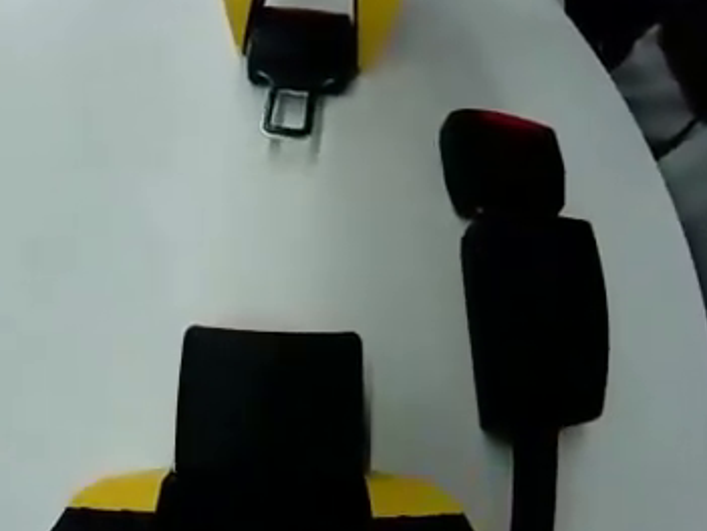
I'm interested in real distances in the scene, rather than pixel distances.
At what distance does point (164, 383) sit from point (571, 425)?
5.64 inches

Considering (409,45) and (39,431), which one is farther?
(409,45)

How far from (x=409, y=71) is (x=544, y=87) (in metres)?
0.095

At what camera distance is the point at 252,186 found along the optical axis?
6.56 inches

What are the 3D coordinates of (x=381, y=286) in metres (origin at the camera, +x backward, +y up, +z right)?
(-0.158, -0.008, 0.011)

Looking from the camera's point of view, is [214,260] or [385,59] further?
[385,59]

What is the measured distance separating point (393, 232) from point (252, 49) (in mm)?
113

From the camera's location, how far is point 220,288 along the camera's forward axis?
0.146m

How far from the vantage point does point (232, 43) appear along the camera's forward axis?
20.5 cm

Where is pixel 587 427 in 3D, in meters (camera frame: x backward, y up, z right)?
(-0.150, -0.064, 0.100)

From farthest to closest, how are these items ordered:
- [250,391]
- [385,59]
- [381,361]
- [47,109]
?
[385,59]
[47,109]
[381,361]
[250,391]

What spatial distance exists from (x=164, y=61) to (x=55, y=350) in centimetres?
15.8

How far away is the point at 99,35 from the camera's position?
0.198m

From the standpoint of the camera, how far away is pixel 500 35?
256 millimetres

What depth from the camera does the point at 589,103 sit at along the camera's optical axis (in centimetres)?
24.3

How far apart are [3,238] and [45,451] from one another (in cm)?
9.3

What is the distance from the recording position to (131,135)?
168 millimetres

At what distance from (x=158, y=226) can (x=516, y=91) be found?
0.688 feet

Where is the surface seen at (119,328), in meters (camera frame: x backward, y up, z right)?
(-0.132, -0.023, -0.081)

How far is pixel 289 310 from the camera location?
0.484ft

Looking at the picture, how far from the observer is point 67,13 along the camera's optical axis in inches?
8.12

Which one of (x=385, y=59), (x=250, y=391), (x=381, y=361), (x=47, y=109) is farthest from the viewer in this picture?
(x=385, y=59)

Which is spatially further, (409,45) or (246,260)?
(409,45)
